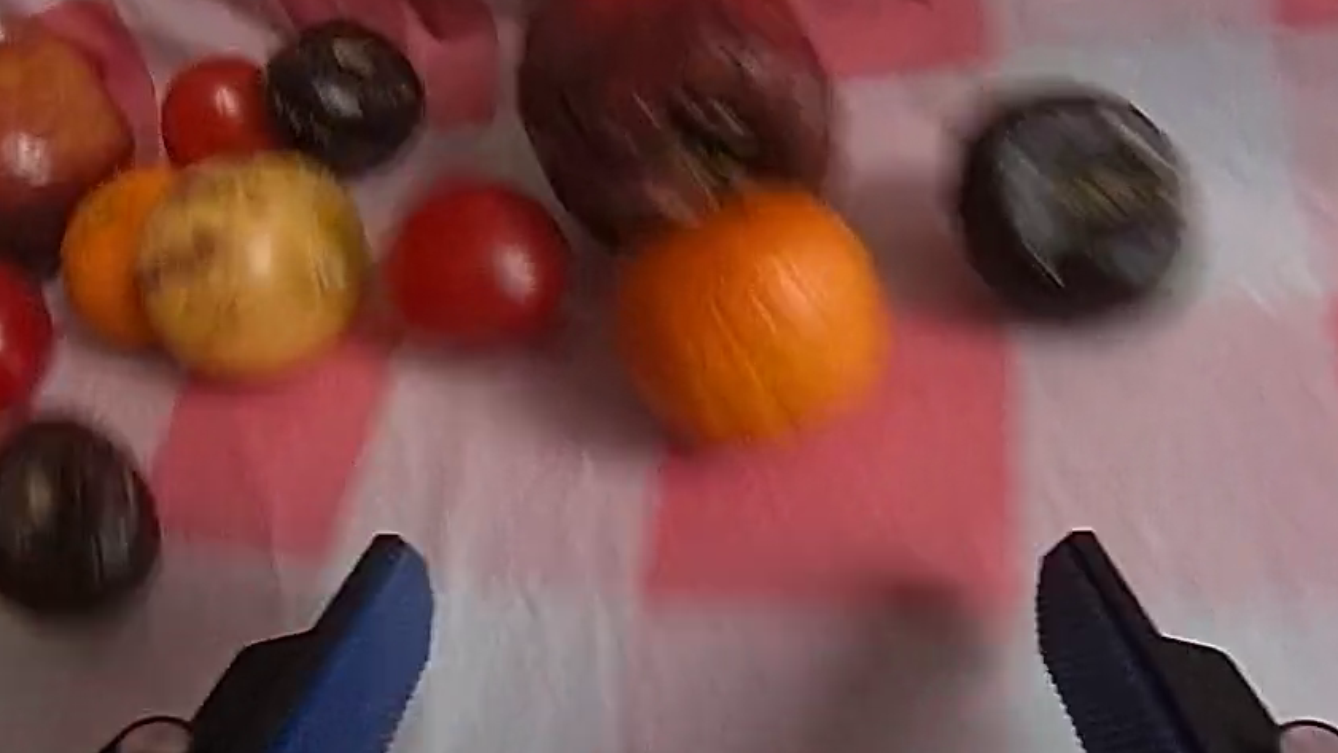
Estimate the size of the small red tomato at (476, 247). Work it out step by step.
Physical size ~ 2.9 cm
Edge pixels: (476, 180), (476, 349)
Apparent size = 349 - 180 = 169 px
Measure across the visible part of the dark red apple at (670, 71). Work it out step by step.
Physical size ~ 4.8 cm
Edge pixels: (523, 120), (804, 28)
Apparent size = sqrt((804 - 523)**2 + (120 - 28)**2) = 296 px
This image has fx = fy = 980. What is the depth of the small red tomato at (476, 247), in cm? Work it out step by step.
Distance = focal length * physical size / apparent size = 980 * 2.9 / 169 = 16.8 cm
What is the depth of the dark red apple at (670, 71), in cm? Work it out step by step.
Distance = focal length * physical size / apparent size = 980 * 4.8 / 296 = 15.9 cm
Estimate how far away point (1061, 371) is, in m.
0.152
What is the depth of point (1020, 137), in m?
0.147
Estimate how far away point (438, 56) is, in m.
0.226
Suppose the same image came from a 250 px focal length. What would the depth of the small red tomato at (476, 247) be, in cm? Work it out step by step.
Distance = focal length * physical size / apparent size = 250 * 2.9 / 169 = 4.3 cm
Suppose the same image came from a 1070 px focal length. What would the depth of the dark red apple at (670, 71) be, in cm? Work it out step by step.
Distance = focal length * physical size / apparent size = 1070 * 4.8 / 296 = 17.4 cm
